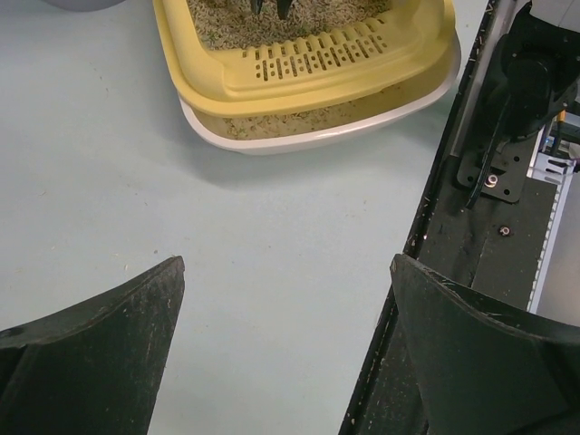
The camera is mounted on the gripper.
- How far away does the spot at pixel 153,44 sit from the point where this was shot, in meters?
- 0.437 meters
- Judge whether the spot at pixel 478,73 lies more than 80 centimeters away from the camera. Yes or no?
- no
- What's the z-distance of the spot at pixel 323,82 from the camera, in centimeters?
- 30.9 centimeters
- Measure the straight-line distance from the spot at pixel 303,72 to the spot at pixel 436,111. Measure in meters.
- 0.179 meters
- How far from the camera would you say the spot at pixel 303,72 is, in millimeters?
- 316 millimeters
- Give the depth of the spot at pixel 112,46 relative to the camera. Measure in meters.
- 0.440 meters
